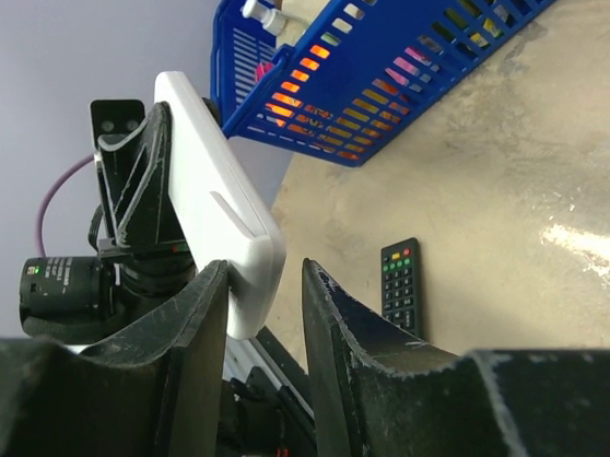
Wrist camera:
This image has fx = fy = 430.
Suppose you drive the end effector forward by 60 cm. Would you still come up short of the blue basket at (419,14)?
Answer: No.
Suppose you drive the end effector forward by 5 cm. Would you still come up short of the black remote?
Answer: Yes.
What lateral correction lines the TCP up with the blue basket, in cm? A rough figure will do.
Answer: 14 cm right.
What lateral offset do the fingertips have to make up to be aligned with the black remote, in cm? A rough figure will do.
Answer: 14 cm right.
